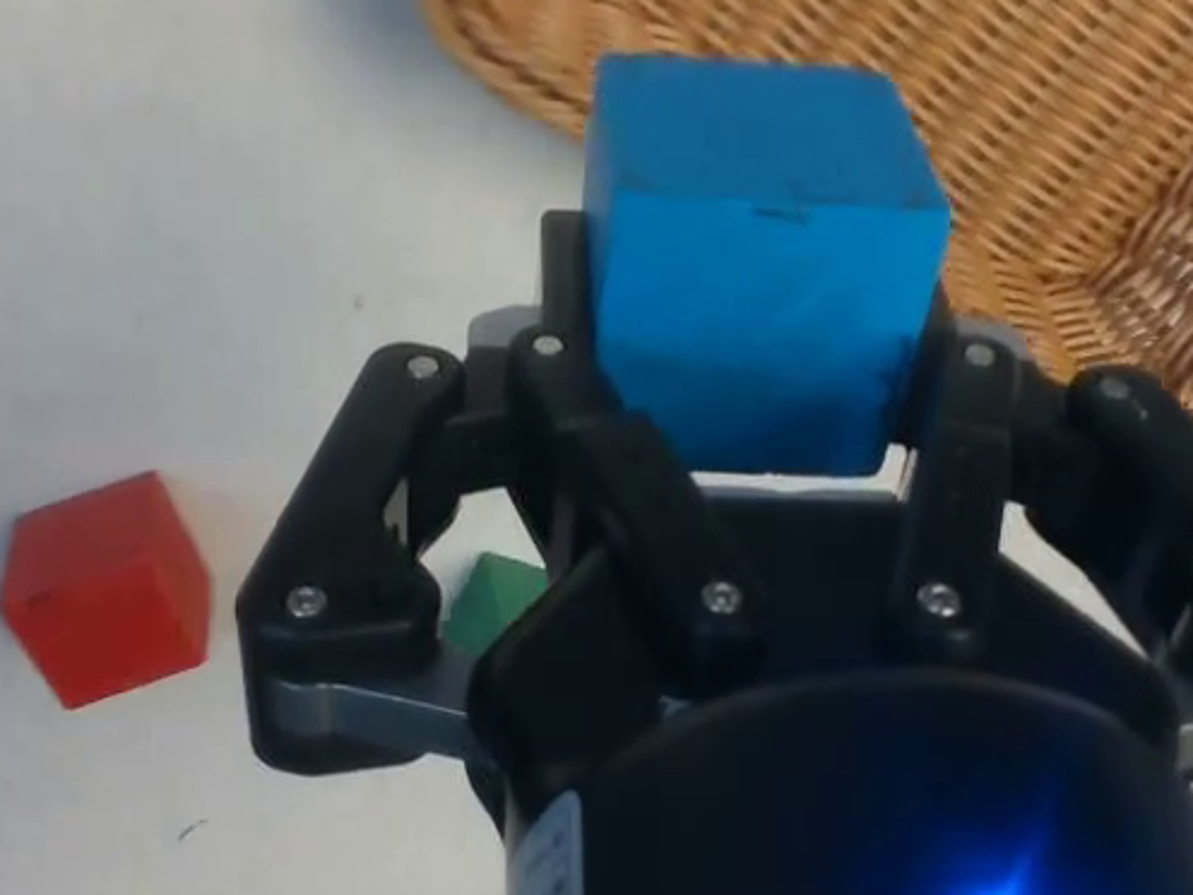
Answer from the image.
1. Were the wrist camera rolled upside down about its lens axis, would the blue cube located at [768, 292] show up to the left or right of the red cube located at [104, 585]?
left
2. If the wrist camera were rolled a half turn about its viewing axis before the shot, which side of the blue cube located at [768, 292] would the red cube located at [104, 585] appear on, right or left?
right
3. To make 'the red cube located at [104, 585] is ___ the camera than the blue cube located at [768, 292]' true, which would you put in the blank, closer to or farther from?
farther from
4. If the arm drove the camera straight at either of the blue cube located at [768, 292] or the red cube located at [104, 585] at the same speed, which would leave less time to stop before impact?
the blue cube
